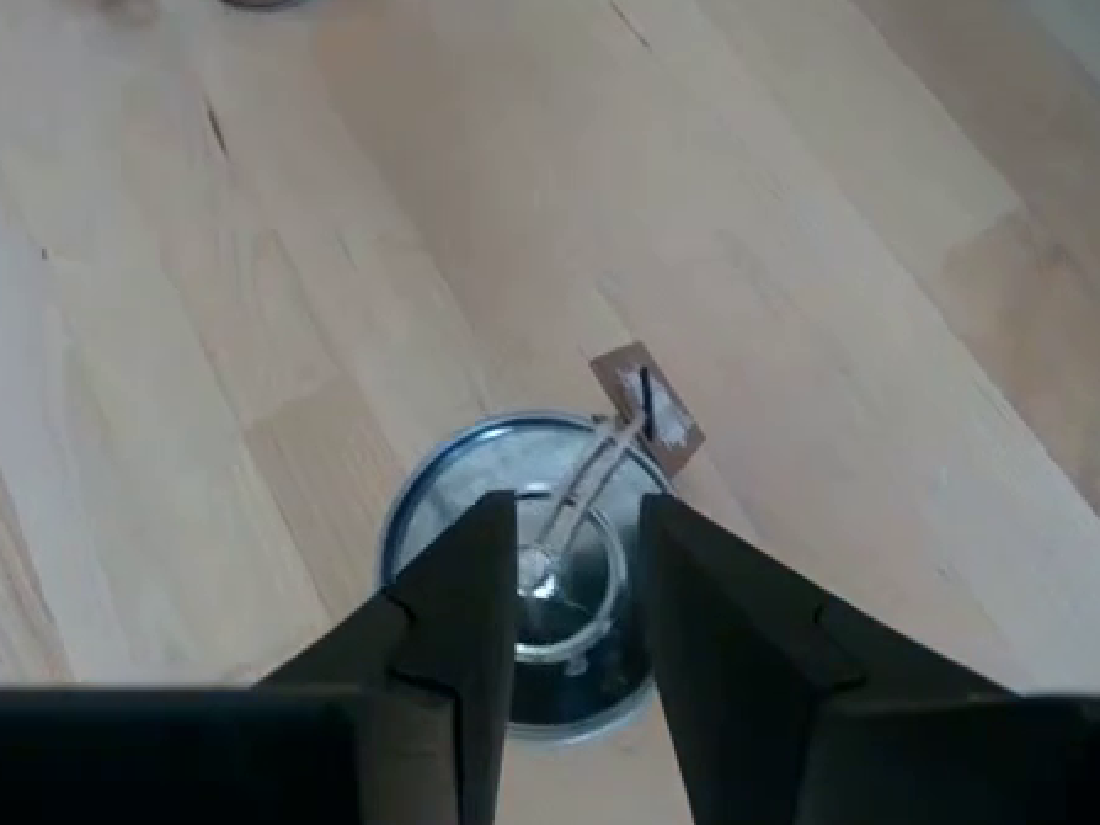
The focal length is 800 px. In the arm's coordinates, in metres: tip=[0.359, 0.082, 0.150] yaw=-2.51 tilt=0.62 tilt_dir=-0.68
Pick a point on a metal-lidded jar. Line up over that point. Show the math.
Metal-lidded jar: pixel (581, 666)
Where the gripper would land: (616, 553)
Error right in the picture ≈ -0.008 m
Error up in the picture ≈ -0.024 m
Picture right, in the arm's axes = (cos(yaw), sin(yaw)) = (cos(-2.51), sin(-2.51)) = (-0.807, -0.590)
Picture up, in the arm's axes = (-sin(yaw), cos(yaw)) = (0.590, -0.807)
Move = error right × picture right + error up × picture up = -0.008 × (-0.807, -0.590) + (-0.024) × (0.590, -0.807) = (-0.008, 0.024) m
New position = tip + move = (0.359, 0.082) + (-0.008, 0.024) = (0.351, 0.106) m
Distance to move = √((-0.008)² + 0.024²) = 0.025 m
Lined up before moving (within 0.02 m)? 0.025 ≥ 0.02, so no
